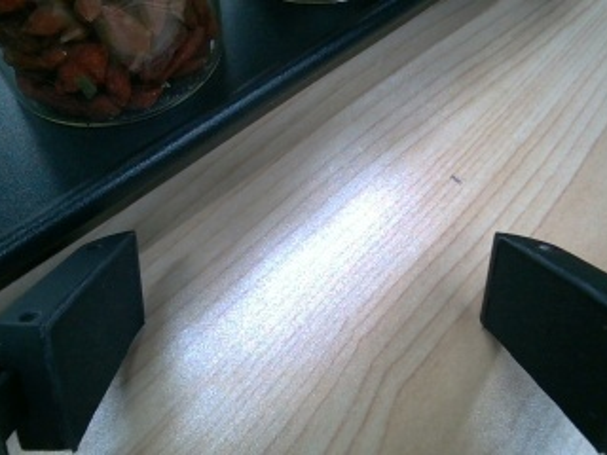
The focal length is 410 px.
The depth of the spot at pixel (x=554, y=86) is one hundred forty-four millimetres.
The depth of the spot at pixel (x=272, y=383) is ninety-four millimetres.
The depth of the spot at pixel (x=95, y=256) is seventy-two millimetres.
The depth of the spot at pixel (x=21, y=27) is eighty-six millimetres.
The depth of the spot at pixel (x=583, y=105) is one hundred forty millimetres.
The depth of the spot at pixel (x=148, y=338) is ninety-seven millimetres.
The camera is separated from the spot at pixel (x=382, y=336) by one hundred one millimetres.
